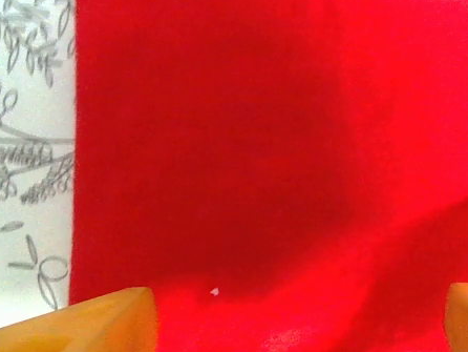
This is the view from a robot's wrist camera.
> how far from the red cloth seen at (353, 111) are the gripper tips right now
About 5.5 cm straight-line.
